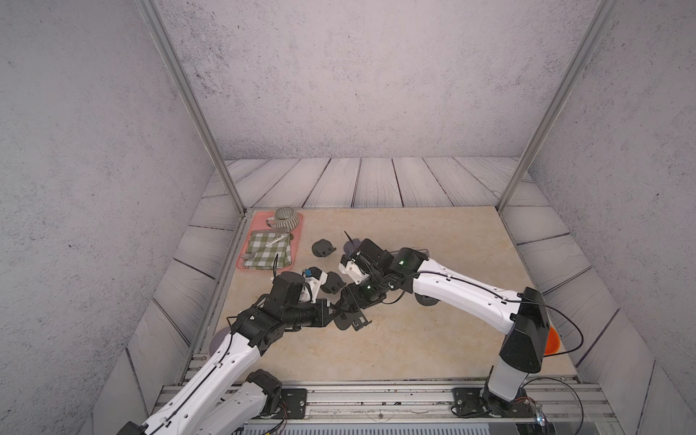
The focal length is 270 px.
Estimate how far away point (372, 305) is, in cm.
67.7
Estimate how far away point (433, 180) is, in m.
1.17
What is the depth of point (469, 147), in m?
1.05
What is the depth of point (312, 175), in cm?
113.7
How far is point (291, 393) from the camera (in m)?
0.76
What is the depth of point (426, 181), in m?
1.17
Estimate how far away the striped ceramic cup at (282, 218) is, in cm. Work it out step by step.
True size: about 13.0 cm
Endpoints: (266, 218), (298, 218)
Apparent size = 298 - 266 = 32 px
Depth = focal length * true size / apparent size = 270 * 13.0 / 32 = 109.7 cm
